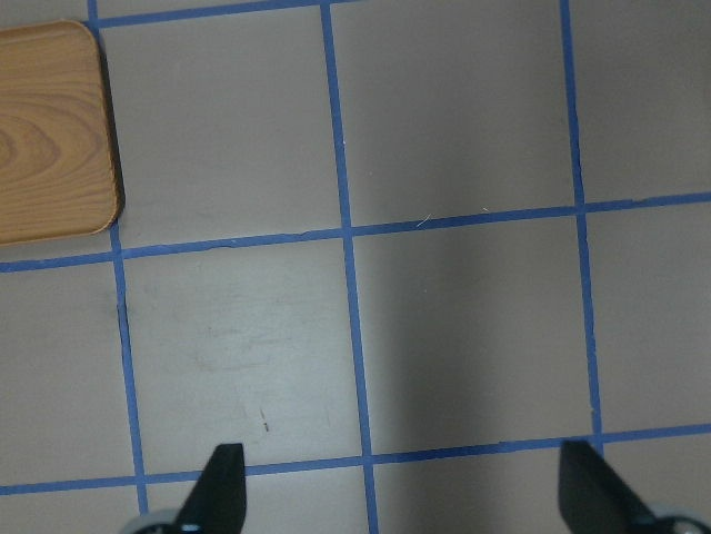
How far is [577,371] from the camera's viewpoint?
0.532 metres

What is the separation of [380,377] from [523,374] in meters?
0.149

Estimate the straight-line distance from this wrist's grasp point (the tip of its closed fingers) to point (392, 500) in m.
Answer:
0.422

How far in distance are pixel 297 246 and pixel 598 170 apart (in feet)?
1.046

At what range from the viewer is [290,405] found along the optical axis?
537 mm

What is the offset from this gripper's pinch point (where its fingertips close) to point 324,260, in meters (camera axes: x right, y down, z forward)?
(-0.049, -0.064, 0.372)

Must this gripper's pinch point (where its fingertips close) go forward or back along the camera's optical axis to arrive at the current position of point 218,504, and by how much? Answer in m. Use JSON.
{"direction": "back", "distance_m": 0.041}

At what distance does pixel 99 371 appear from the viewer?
1.769 feet

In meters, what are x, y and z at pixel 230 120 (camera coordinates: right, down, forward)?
(-0.134, -0.150, 0.531)

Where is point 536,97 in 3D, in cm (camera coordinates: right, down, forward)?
(18.0, -17.2, 52.5)

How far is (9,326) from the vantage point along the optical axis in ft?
1.770

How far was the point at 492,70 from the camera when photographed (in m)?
0.525

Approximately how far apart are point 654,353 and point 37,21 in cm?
72.7

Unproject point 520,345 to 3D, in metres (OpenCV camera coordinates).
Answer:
(0.166, 0.082, 0.532)

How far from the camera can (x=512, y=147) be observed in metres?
0.527

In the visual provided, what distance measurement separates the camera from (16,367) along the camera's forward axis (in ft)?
1.773

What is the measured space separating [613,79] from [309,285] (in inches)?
14.82

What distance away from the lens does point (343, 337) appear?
0.535 m

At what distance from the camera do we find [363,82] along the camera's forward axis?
528mm

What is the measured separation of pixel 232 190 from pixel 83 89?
18.5cm

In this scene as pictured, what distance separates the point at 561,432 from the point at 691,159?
310 mm

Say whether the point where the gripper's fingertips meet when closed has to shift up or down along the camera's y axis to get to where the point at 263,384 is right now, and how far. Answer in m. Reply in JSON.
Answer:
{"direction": "down", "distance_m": 0.065}
